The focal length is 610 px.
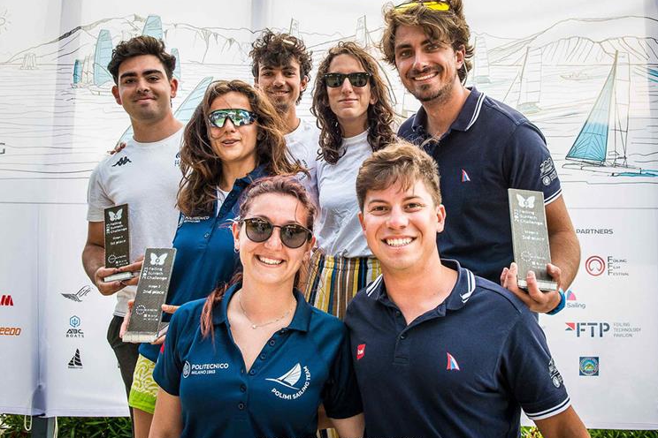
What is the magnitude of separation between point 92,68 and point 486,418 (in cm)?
371

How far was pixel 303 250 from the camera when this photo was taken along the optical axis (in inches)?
82.7

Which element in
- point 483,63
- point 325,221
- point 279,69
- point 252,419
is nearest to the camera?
point 252,419

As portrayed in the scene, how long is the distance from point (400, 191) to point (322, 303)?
37.3 inches

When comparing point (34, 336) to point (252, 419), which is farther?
point (34, 336)

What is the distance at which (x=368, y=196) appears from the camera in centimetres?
204

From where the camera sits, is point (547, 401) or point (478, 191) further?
point (478, 191)

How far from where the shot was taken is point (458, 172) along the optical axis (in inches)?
97.0

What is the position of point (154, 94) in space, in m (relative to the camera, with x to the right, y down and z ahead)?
(-0.99, -0.71, 3.45)

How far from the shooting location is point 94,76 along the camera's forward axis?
434cm

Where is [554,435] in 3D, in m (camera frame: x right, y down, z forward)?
(0.72, 0.69, 1.92)

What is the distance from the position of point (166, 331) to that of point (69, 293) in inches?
89.4

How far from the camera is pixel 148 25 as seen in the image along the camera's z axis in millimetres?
4336

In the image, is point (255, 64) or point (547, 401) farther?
point (255, 64)

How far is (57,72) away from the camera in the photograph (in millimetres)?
4350

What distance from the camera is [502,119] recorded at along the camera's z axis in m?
2.49

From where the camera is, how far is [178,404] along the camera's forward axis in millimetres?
2025

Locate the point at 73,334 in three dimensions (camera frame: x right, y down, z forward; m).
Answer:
(-1.74, 0.79, 4.17)

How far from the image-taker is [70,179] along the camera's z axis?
4.27m

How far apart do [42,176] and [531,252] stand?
3.51 meters

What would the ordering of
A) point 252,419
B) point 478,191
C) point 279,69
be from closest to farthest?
point 252,419, point 478,191, point 279,69

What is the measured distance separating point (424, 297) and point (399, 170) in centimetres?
42

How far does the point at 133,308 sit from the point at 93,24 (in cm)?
277
